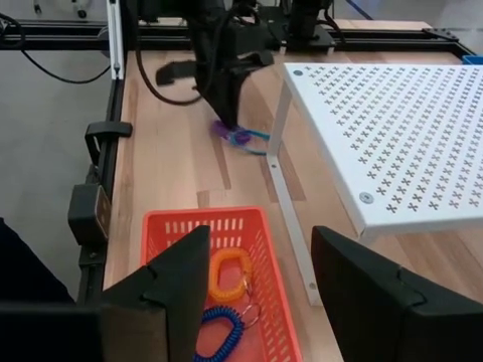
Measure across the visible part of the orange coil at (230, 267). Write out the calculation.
True size ≈ 5.1 cm
Opposite edges: (230, 247), (230, 301)
Size in the image = 301 − 247 = 54 px
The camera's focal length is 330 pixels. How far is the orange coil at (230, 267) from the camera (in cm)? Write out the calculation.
Distance from the camera = focal length × true size ÷ size in the image = 330 × 5.1 ÷ 54 = 31.2 cm
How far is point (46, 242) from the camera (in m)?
1.316
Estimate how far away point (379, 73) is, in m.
0.355
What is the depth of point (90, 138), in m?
0.454
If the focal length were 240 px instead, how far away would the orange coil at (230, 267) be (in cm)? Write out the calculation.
Distance from the camera = focal length × true size ÷ size in the image = 240 × 5.1 ÷ 54 = 22.7 cm
